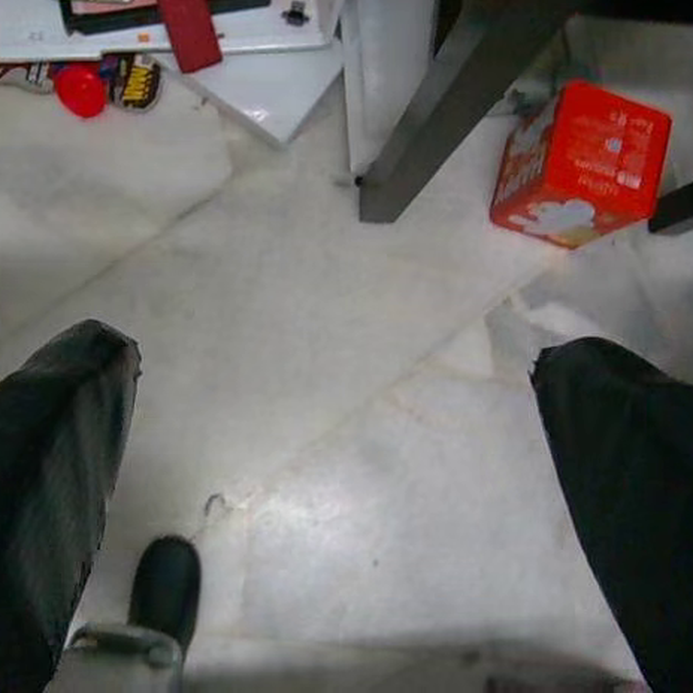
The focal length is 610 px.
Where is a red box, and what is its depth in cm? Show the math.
Position in the image: (581, 166)
Edge pixels: (558, 244), (608, 91)
Apparent span = sqrt((608 - 558)^2 + (244 - 91)^2) = 161 px
True span ≈ 17.0 cm
Depth = focal length * true span / apparent span = 610 * 17.0 / 161 = 64.4 cm
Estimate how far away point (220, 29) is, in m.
0.636
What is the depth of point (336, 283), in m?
0.677
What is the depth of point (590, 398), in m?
0.085
